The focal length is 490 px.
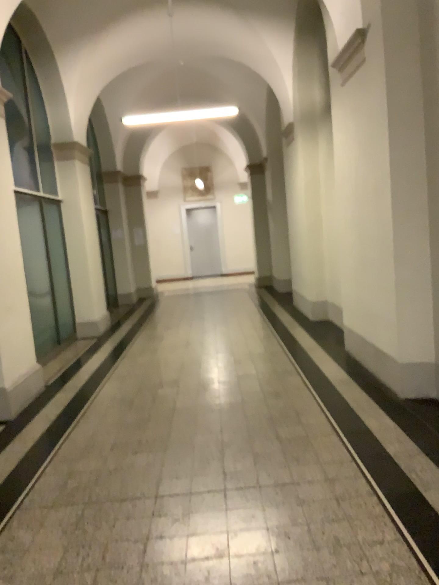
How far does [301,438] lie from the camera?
341 cm

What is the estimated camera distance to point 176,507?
2703mm

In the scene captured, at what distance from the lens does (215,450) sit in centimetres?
335

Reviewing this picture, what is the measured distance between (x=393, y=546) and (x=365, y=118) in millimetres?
3296

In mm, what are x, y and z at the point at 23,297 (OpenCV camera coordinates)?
(-1921, 108, 4836)

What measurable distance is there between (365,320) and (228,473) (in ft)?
7.64

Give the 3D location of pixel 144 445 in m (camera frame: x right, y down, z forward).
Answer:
(-0.54, 1.15, 3.55)

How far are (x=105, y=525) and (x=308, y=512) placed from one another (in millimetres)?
1070

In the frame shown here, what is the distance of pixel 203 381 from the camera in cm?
490

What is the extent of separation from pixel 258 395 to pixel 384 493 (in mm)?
1827

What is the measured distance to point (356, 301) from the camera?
4.94 m

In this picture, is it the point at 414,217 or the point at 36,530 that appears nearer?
the point at 36,530

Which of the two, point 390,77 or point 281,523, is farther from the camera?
point 390,77

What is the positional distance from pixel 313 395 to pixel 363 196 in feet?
6.03

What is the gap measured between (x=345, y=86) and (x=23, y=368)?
4.11 metres

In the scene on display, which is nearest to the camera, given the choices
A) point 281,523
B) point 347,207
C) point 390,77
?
point 281,523

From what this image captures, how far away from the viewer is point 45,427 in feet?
13.4

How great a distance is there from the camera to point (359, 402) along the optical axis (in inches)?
157

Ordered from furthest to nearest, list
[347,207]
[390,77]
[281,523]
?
1. [347,207]
2. [390,77]
3. [281,523]

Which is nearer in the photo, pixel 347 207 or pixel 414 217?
pixel 414 217

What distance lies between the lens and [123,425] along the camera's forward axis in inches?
156

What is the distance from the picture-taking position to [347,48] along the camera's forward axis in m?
4.48

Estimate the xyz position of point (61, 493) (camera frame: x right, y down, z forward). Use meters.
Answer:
(-0.95, 1.26, 2.98)
